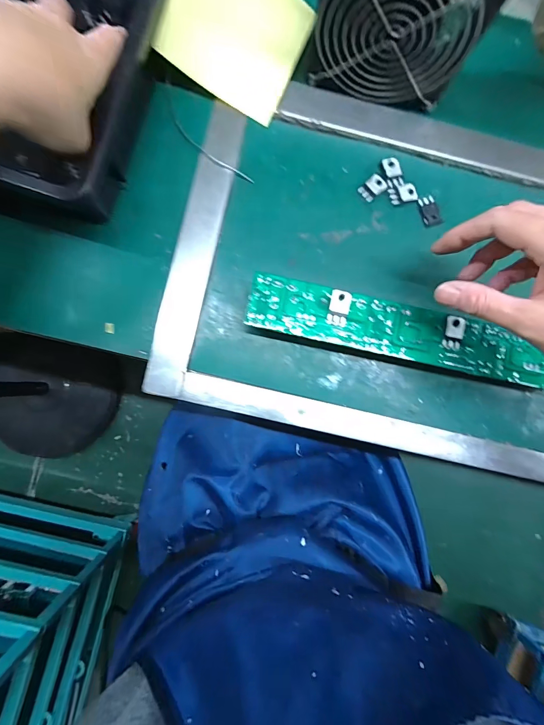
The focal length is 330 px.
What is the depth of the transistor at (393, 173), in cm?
29.8
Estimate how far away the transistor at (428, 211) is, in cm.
29.9
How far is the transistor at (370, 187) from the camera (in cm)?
29.8
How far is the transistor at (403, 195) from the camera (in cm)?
29.8
